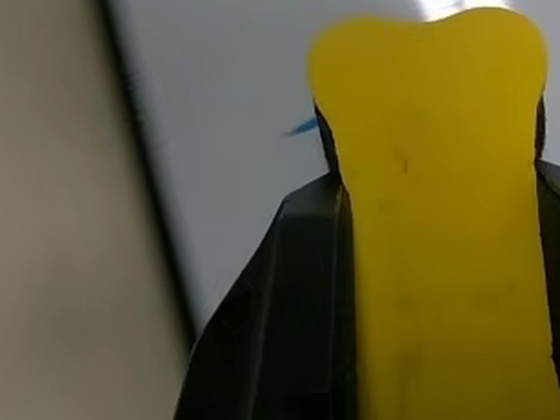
more distant: the spot at 493,379 or the spot at 157,248: spot at 157,248
viewer distance to the spot at 317,188 (centimetres): 9
the spot at 202,393 vs the spot at 328,193 nearer camera: spot at 202,393
depth at the spot at 551,284 (centimetres): 8
the spot at 435,384 distance from lens (centimetres): 8
the spot at 157,248 → the spot at 328,193 length (centimetres): 6
